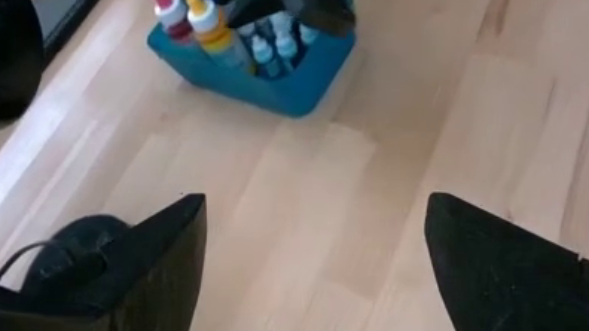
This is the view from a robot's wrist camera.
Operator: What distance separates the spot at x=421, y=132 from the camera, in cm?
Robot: approx. 40.0 centimetres
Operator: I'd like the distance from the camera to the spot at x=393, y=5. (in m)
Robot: approx. 0.480 metres
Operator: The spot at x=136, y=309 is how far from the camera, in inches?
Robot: approx. 2.5 inches
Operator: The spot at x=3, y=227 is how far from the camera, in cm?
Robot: approx. 49.6 centimetres
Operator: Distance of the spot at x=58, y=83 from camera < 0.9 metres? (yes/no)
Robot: yes
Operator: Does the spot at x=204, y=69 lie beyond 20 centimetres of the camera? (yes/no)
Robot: yes
